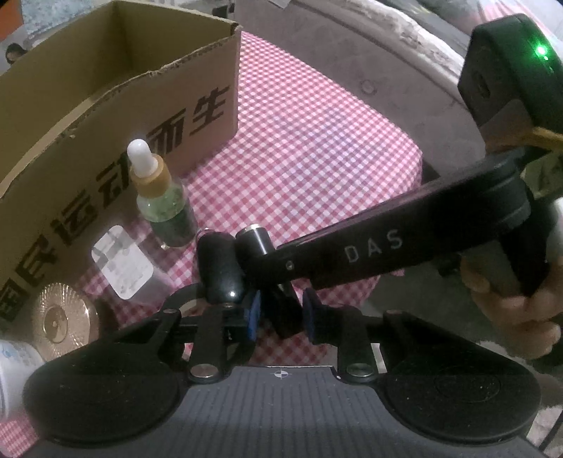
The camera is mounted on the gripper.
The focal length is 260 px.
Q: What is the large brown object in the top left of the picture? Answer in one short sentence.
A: It is an open box.
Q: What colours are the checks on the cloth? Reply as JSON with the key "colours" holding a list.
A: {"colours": ["red", "white"]}
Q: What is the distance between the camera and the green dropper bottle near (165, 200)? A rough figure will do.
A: 134 mm
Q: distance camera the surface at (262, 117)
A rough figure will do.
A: 238 mm
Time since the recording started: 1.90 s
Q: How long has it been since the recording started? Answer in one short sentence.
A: It has been 1.90 s since the recording started.
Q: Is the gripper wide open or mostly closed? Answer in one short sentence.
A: The gripper is mostly closed, with its fingers close together.
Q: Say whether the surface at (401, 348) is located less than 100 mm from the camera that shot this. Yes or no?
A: Yes
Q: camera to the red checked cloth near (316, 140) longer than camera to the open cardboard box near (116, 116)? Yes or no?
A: Yes
